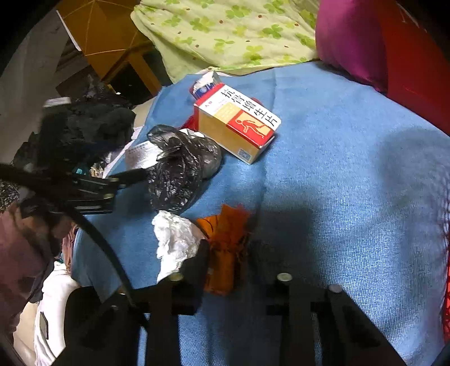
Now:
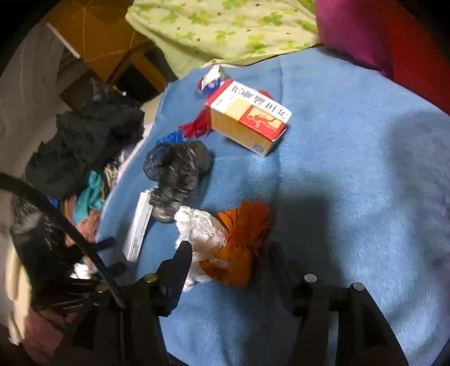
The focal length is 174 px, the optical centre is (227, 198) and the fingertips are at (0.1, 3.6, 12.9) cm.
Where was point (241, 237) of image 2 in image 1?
[222, 241]
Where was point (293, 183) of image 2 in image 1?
[278, 192]
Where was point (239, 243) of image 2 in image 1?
[221, 247]
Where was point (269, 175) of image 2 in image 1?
[254, 183]
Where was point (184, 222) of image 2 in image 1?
[163, 228]
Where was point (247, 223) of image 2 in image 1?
[227, 227]
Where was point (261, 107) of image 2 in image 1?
[250, 113]
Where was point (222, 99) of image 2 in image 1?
[212, 101]
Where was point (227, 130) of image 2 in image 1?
[213, 134]
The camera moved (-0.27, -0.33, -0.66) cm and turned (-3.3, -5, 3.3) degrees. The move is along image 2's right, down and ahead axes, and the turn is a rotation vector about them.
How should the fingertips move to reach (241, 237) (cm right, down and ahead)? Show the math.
In image 1: (222, 241)
Lens distortion: small
Without the rotation = (222, 241) rotated by (3.3, 5, -3.3) degrees = (239, 230)
Disparity in y = 230 - 237 = -7 px, too small to triangulate
Depth ≈ 12.6 cm
Right of the camera = (x - centre x) × depth / focal length = (241 - 227) × 12.6 / 174 = 1.0 cm
Down from the camera = (y - centre y) × depth / focal length = (237 - 198) × 12.6 / 174 = 2.8 cm
From the fingertips = (right, down, depth) - fingertips = (1.0, 2.8, 12.6) - (0.1, 3.6, 12.9) = (0.9, -0.8, -0.3) cm
Between the fingers? yes
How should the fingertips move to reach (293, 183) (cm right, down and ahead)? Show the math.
In image 1: (278, 192)
Lens distortion: small
Without the rotation = (278, 192) rotated by (3.3, 5, -3.3) degrees = (294, 178)
Disparity in y = 178 - 183 = -5 px, too small to triangulate
Depth ≈ 15.2 cm
Right of the camera ≈ 6.1 cm
Down from the camera ≈ -1.4 cm
From the fingertips = (right, down, depth) - fingertips = (6.1, -1.4, 15.2) - (0.1, 3.6, 12.9) = (6.0, -5.0, 2.3) cm
Between the fingers? no
